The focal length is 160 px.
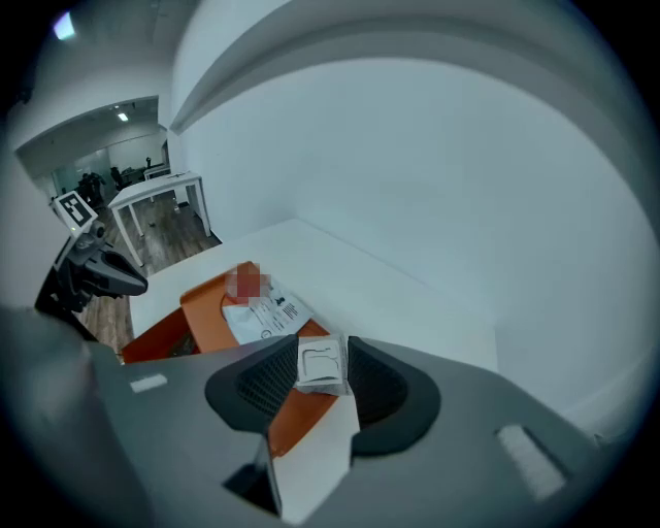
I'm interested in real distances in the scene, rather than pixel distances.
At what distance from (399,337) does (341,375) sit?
0.193 meters

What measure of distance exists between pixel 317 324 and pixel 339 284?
183 mm

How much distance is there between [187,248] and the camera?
147.8cm

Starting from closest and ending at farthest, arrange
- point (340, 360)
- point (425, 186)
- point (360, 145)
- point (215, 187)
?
1. point (340, 360)
2. point (425, 186)
3. point (360, 145)
4. point (215, 187)

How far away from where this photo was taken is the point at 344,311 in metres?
0.316

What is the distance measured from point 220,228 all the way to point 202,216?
1.634 feet

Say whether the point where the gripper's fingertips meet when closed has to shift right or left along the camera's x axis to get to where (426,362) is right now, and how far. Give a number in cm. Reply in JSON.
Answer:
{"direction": "right", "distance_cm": 5.7}

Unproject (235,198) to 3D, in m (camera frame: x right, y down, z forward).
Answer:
(-0.630, -0.426, 0.929)

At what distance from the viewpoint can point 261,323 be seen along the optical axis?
179mm

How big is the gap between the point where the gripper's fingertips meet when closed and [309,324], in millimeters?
101

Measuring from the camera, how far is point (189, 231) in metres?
1.725

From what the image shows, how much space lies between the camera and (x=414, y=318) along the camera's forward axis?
321mm

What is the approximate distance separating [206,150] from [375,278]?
5.524 ft

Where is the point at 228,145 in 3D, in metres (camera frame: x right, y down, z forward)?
(-0.636, -0.735, 0.757)

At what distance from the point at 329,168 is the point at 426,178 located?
290 millimetres

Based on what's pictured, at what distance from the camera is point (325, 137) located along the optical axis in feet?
1.365

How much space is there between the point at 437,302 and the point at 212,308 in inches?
19.79

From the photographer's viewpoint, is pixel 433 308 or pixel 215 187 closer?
pixel 433 308

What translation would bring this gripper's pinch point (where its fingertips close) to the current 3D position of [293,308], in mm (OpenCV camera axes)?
(-41, 13, 99)

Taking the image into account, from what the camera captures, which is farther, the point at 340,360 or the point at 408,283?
the point at 408,283

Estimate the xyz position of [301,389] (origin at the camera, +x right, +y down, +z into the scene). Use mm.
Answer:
(-27, 131, 132)

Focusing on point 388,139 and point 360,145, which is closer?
point 388,139

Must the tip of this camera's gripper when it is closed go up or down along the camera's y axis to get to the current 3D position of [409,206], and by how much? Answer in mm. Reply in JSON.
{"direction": "up", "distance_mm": 194}

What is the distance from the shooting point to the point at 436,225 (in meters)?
0.343

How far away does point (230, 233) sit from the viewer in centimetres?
123.2

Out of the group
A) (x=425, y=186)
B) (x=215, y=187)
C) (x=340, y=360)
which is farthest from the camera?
(x=215, y=187)

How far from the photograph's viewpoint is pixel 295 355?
0.335 ft
